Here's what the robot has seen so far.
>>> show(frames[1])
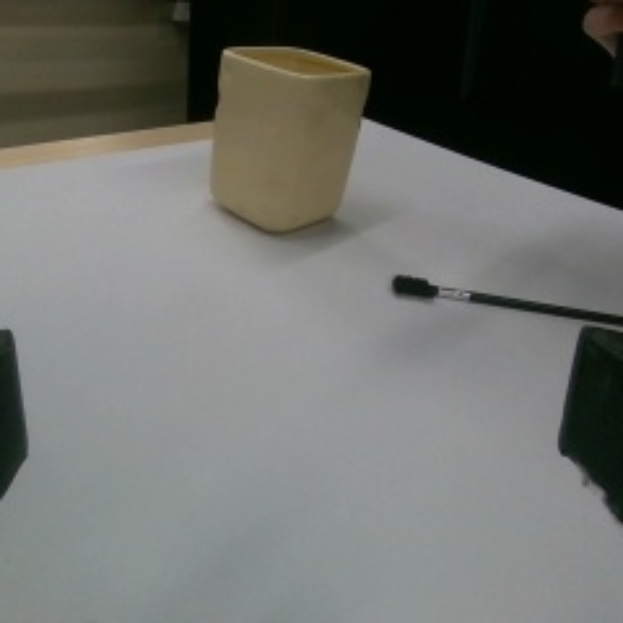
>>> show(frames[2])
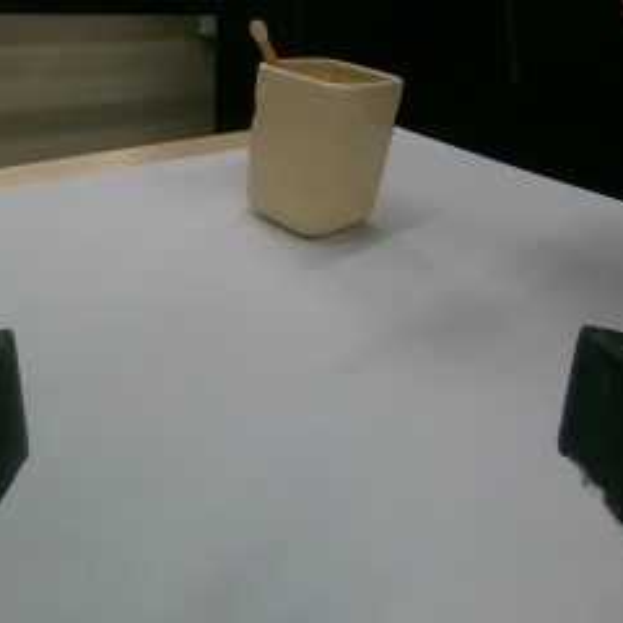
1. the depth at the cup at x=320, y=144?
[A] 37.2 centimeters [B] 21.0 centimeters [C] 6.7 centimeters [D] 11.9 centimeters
[A]
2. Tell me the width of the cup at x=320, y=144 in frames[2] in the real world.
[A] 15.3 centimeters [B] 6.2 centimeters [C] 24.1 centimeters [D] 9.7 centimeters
[D]
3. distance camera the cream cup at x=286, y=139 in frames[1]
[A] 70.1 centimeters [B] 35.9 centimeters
[B]
